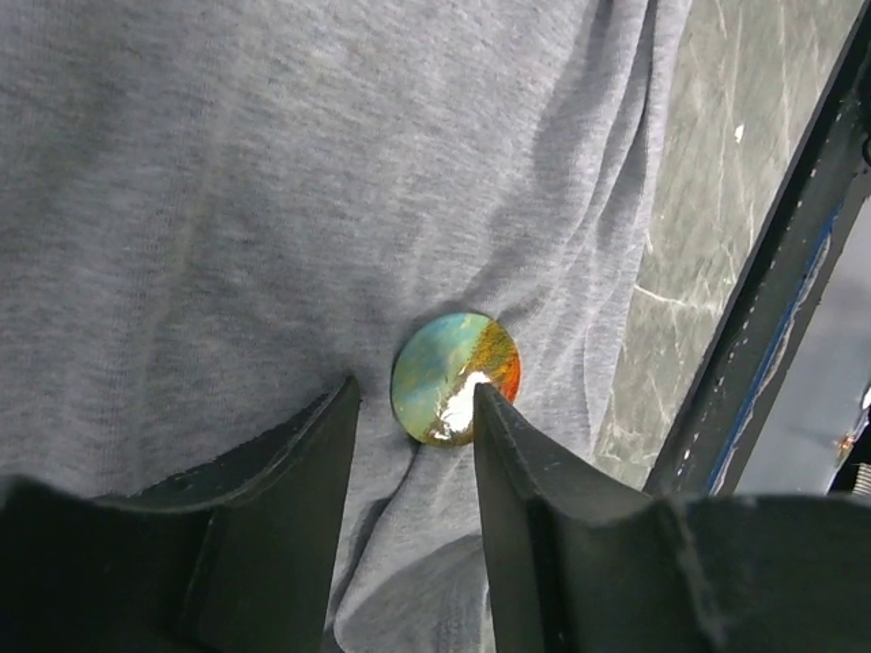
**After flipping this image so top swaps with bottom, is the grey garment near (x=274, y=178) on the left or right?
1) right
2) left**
2

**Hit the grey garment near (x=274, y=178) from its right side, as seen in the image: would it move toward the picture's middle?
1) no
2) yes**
1

